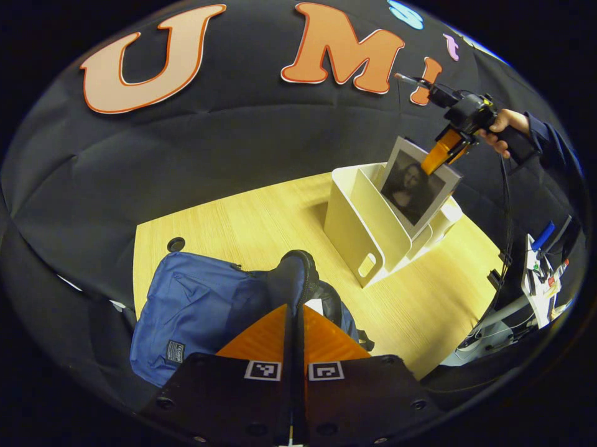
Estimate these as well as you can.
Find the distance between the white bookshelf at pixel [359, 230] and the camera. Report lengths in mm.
399 millimeters

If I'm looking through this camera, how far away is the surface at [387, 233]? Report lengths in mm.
441 millimeters

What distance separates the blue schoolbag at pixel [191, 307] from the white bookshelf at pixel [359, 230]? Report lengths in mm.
364 millimeters

